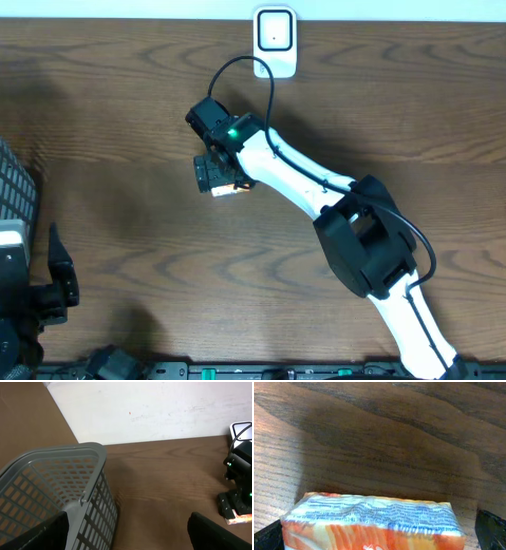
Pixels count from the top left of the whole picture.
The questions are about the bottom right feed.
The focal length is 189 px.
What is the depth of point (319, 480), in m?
0.097
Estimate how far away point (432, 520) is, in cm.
7.5
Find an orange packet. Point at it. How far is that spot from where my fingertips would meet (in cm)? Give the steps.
Where the fingertips would meet: pixel (379, 531), depth ≈ 9.5 cm
Orange packet: pixel (369, 512), depth ≈ 7.8 cm
Forward = object depth - fingertip depth = 7.8 - 9.5 = -1.7 cm
Right of the fingertips ≈ -0.4 cm
Down from the fingertips ≈ -1.4 cm
Straight-line distance = √(forward² + right² + down²) = √((-1.7)² + (-0.4)² + (-1.4)²) = 2.2 cm
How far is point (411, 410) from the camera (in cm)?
8.5
